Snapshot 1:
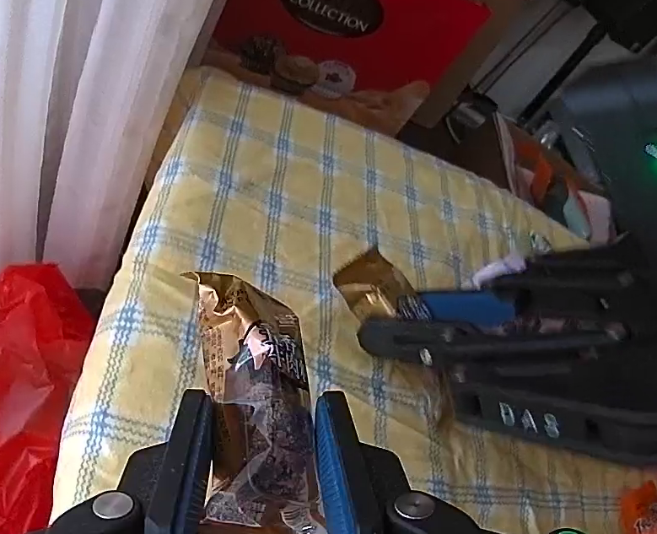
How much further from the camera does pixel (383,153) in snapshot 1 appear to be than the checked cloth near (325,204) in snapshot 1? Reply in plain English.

Just about 1.9 in.

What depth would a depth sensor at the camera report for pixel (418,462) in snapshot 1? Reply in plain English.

I'd say 8.6 in.

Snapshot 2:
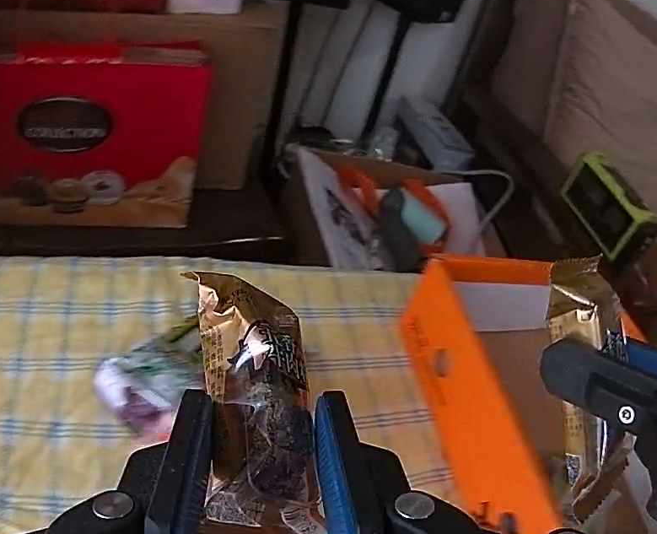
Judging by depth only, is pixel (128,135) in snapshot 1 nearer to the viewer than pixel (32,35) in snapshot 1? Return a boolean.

false

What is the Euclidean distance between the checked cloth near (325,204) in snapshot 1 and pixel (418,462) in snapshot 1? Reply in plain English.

~5.7 in

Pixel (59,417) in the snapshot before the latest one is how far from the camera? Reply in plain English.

The camera is 9.7 in from pixel (59,417) in the snapshot before the latest one.

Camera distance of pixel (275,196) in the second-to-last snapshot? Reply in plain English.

It's 10.8 in away.

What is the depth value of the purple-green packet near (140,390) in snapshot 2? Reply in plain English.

It's 9.0 in away.

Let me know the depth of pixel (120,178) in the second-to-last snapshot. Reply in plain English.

Around 11.7 in.

